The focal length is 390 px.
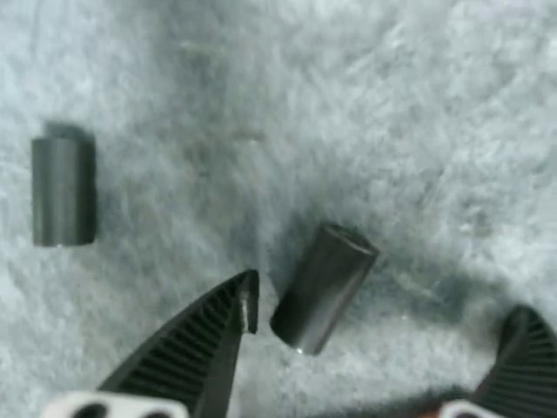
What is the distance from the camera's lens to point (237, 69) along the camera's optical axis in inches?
4.51

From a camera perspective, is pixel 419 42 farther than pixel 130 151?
No

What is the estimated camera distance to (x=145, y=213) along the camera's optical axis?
12.6 centimetres

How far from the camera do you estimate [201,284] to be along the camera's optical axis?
0.124 metres

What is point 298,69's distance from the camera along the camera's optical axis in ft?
0.362

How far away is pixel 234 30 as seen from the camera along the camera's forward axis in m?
0.114

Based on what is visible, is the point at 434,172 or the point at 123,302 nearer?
the point at 434,172

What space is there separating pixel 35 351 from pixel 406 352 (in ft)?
0.422

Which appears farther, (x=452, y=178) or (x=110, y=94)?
(x=110, y=94)

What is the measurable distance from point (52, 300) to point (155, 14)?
10.2 cm

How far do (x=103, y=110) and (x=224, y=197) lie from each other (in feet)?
0.162

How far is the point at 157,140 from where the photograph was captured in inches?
4.84

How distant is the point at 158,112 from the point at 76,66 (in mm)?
33

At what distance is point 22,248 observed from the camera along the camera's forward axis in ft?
0.456

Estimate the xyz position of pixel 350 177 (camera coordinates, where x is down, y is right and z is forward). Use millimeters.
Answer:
(-9, 17, 110)

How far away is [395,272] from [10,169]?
0.133m

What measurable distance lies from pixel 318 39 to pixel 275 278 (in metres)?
0.069

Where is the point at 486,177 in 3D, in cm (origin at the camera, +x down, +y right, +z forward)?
(-0.8, 5.0, 10.0)

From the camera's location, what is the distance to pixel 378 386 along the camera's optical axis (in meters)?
0.112

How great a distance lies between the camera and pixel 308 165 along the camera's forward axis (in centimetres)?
11.2

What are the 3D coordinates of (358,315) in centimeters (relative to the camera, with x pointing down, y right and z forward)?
(3.0, 2.0, 11.2)
